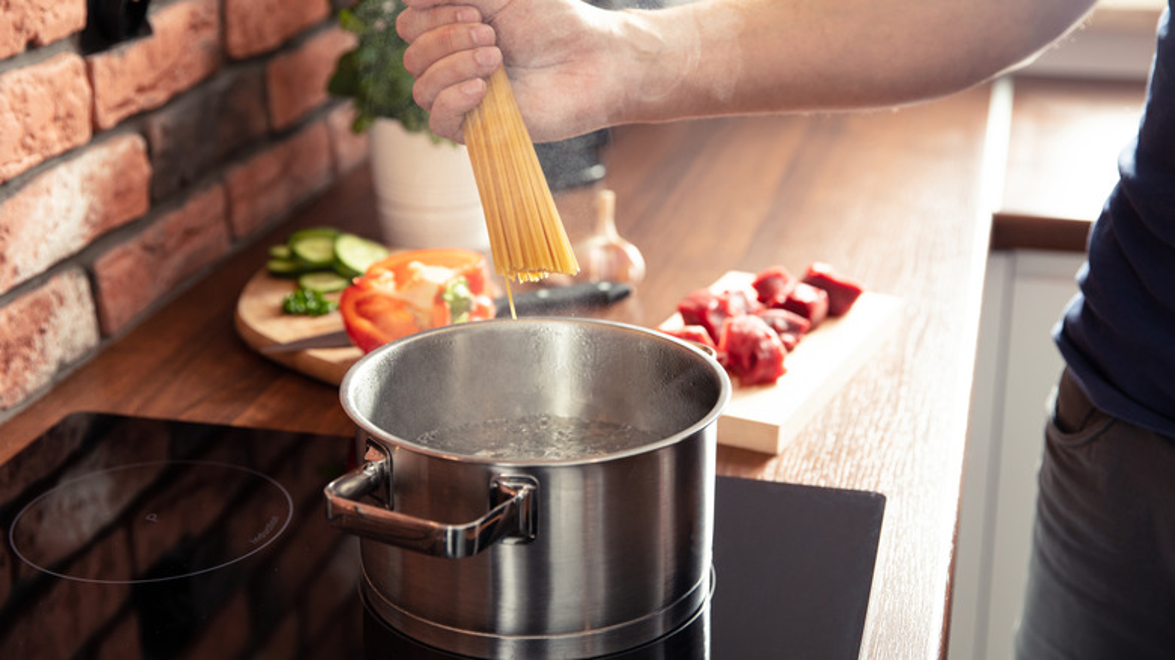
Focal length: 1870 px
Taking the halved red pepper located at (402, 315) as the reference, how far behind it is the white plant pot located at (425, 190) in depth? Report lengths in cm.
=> Depth difference is 21.5 cm.
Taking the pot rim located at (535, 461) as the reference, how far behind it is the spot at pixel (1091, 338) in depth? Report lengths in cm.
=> Depth difference is 28.1 cm.
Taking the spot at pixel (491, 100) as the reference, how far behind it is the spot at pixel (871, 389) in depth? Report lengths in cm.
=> Depth difference is 18.4 cm.
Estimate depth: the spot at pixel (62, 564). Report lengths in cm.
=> Its depth is about 102.3 cm.
